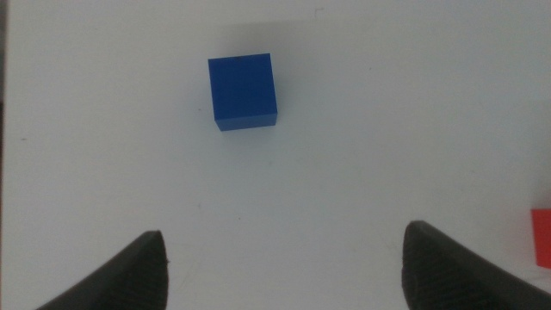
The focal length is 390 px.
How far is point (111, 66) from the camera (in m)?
0.361
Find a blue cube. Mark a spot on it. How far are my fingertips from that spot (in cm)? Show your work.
Where the fingertips would meet: pixel (287, 256), depth ≈ 11.9 cm
Blue cube: pixel (242, 77), depth ≈ 30.9 cm
Ahead = object depth - fingertip depth = 30.9 - 11.9 = 19.0 cm
Right of the fingertips ≈ -3.0 cm
Down from the fingertips ≈ -9.2 cm
Distance = sqrt(ahead^2 + right^2 + down^2) = sqrt(19.0^2 + (-3.0)^2 + (-9.2)^2) = 21.3 cm
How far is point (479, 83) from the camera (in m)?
0.373
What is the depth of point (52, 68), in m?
0.359
